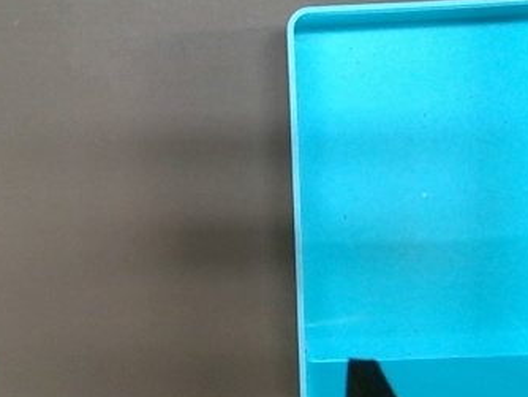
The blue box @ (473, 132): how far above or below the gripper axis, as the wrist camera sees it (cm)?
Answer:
You need 3.5 cm up.
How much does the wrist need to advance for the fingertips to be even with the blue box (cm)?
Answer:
35.2 cm forward.
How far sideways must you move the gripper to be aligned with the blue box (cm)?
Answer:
I'd say 23.3 cm right.
